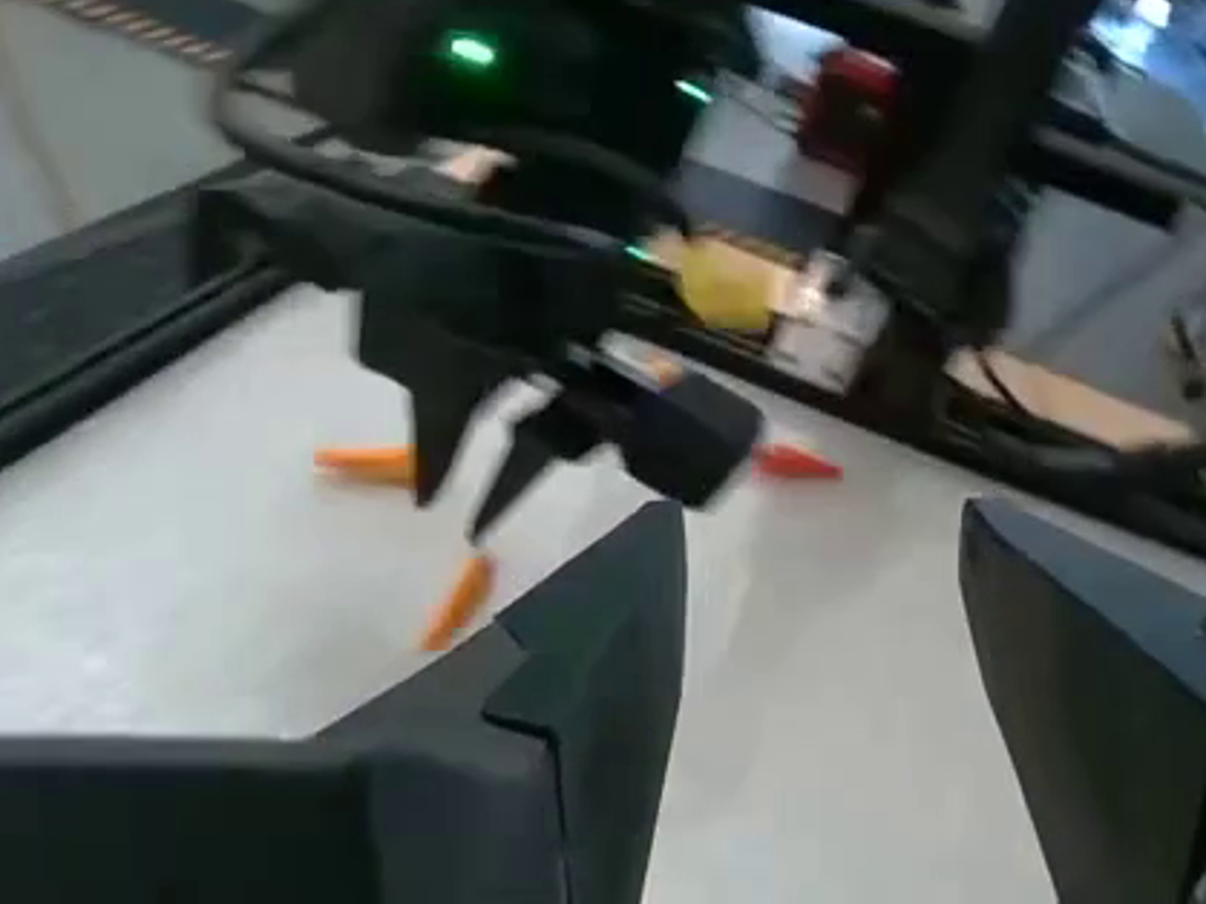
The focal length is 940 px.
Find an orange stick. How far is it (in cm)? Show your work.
Position in the image: (470, 591)
Edges: (432, 650), (488, 560)
Span in pixels = √((488 − 432)² + (650 − 560)²) = 106 px
Real span ≈ 4.7 cm
Distance from the camera = focal length × real span / span in pixels = 940 × 4.7 / 106 = 41.7 cm
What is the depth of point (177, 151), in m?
2.223
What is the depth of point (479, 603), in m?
0.410
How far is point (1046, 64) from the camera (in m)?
0.471
